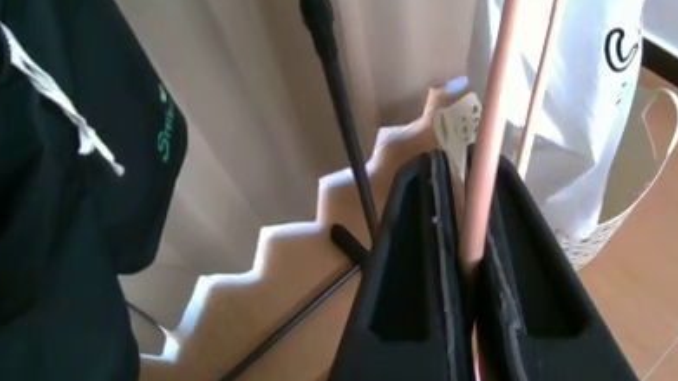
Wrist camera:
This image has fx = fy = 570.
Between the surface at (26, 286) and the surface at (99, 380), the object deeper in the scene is the surface at (99, 380).
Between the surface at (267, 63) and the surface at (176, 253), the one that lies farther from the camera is the surface at (176, 253).
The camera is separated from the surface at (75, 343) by 59.1 centimeters.
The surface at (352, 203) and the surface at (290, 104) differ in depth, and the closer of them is the surface at (290, 104).
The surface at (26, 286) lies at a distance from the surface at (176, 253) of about 72.4 centimeters.
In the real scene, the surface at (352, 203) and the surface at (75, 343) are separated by 93.0 centimeters, point to point.
